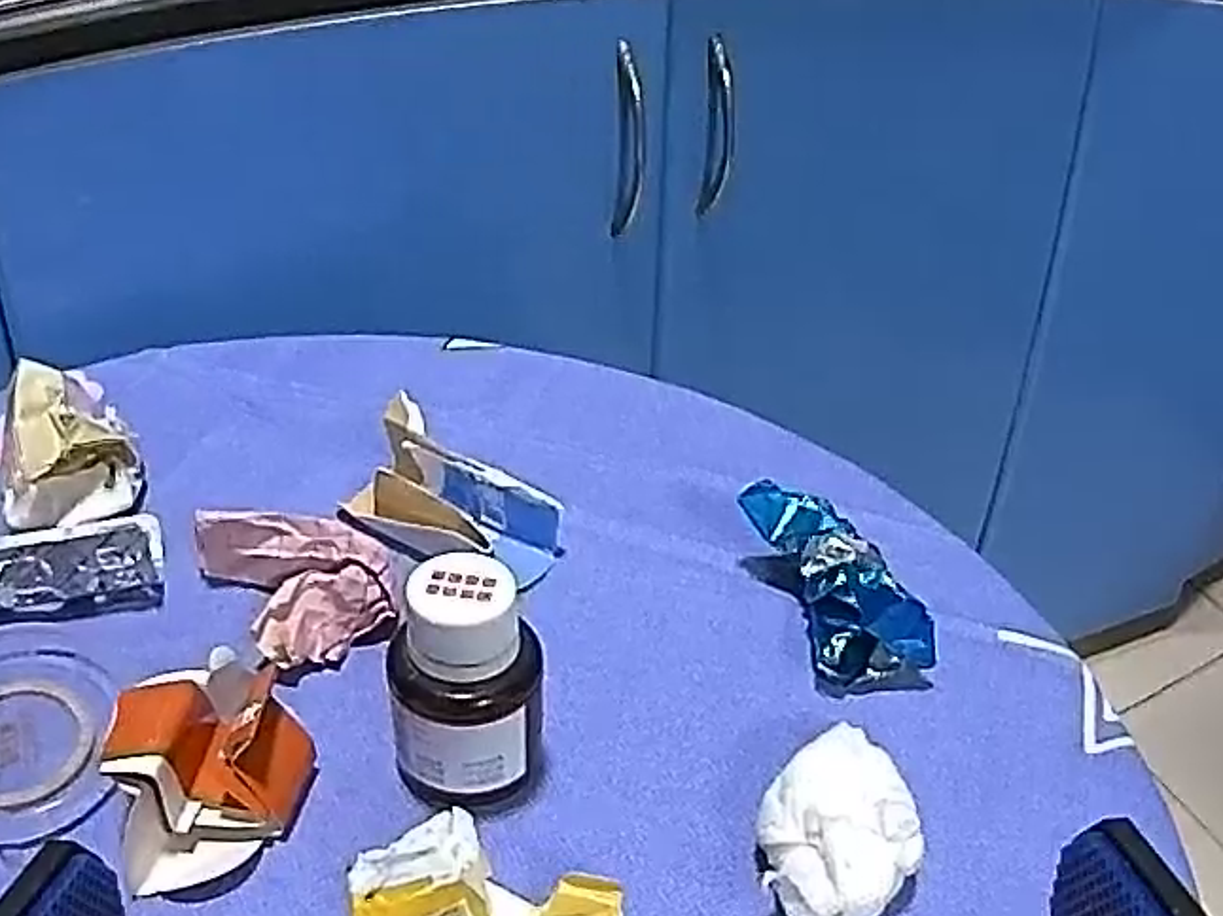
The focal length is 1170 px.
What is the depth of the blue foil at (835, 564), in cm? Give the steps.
Physical size ≈ 7.4 cm
Edges: (803, 493), (890, 685)
Size in pixels = √((890 - 803)² + (685 - 493)²) = 211 px
Depth = focal length · physical size / size in pixels = 1170 · 7.4 / 211 = 41.0 cm
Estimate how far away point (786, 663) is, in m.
0.385
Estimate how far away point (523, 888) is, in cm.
30.9
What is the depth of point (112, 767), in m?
0.292
